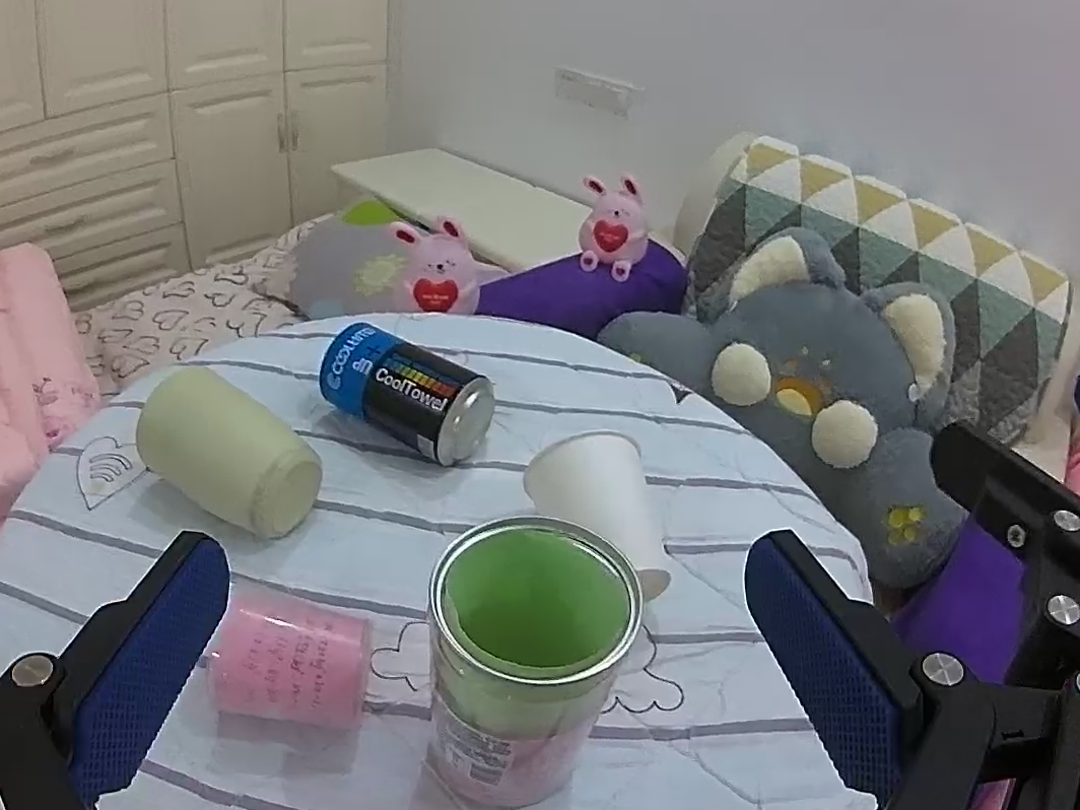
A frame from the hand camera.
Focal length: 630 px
After swapping the blue-black can at 406,390 with the grey plush toy at 832,400, is the blue-black can at 406,390 on the right or left side of the grey plush toy at 832,400, as seen by the camera?
Answer:
Right.
Someone faces the lens and wants the cream cup at 228,451. Starting from the grey plush toy at 832,400, which way should they reach, their left or right?
Answer:
Right.
Scanning the image left to right, which of the white paper cup at 599,501 or the pink cup at 294,664 would the arm reach last?
Answer:
The white paper cup.
For someone facing the lens head-on, which arm, left or right, would have to reach across their body to touch the cream cup at 228,451?
Answer:
Left.
